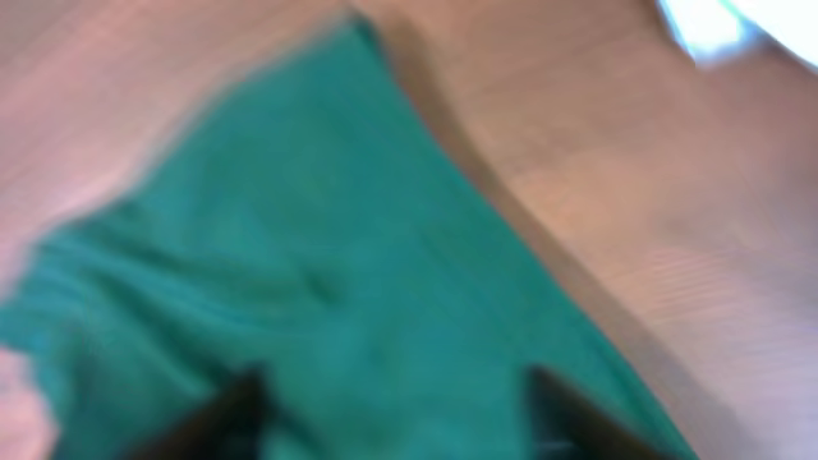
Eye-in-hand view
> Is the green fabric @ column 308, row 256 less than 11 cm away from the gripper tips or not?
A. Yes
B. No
B.
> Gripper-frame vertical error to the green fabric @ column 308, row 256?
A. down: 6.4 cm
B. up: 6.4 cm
A.
